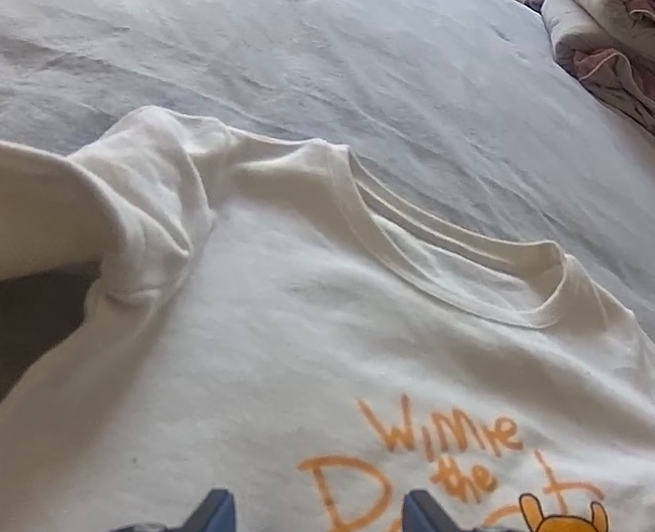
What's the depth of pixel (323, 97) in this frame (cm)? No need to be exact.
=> Somewhere near 41 cm.
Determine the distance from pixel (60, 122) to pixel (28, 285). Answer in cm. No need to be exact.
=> They're about 11 cm apart.
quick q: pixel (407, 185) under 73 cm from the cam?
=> yes
